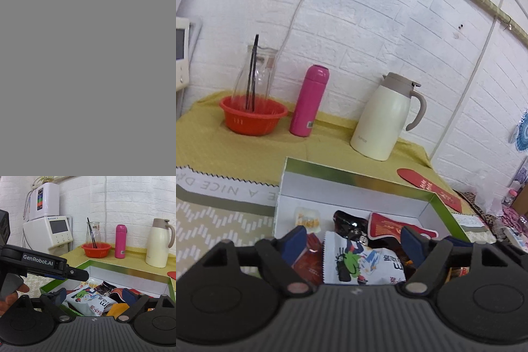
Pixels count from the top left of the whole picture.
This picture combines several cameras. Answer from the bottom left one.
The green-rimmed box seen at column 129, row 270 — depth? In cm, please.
Approximately 28.6 centimeters.
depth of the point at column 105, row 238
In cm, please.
About 68.5 centimeters from the camera.
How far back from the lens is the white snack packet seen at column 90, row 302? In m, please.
Roughly 0.192 meters from the viewpoint.
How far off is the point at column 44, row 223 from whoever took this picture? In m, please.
It's roughly 0.609 meters from the lens.
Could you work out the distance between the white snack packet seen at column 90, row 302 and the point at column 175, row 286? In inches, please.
Best guess: 13.5 inches.
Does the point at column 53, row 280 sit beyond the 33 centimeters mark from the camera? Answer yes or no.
no
